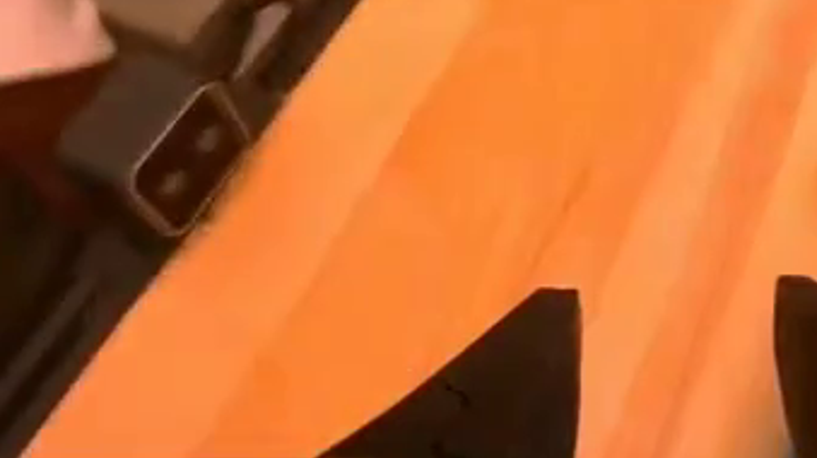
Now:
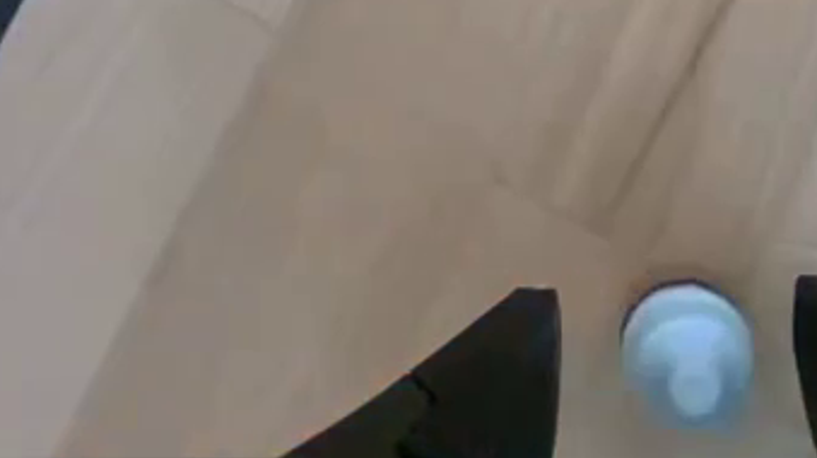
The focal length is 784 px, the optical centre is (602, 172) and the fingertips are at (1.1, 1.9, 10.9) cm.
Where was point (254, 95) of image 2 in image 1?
[255, 374]
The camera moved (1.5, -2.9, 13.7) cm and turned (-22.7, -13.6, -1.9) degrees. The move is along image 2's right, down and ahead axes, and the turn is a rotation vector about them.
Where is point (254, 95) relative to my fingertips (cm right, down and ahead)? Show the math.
In image 1: (255, 374)
Lens distortion: small
With the camera's turn undone = (255, 374) rotated by (22.7, 13.6, 1.9) degrees = (465, 46)
Disparity in x = 465 - 254 = 211 px
Pixels from centre = 465 - 602 = -137 px
Depth = (focal length · move right - pixels from centre · move ahead) / disparity = (784 · 1.5 - (-137) · 13.7) / 211 = (1176 - (-1876.9)) / 211 = 3052.9 / 211 = 14.5 cm
Right of the camera = (x - centre x) · depth / focal length = (254 - 602) · 14.5 / 784 = -6.4 cm
Down from the camera = (y - centre y) · depth / focal length = (95 - 172) · 14.5 / 784 = -1.4 cm
From the fingertips = (right, down, depth) - fingertips = (-6.4, -1.4, 14.5) - (1.1, 1.9, 10.9) = (-7.5, -3.3, 3.6) cm
Is that point where the fingertips would close? no
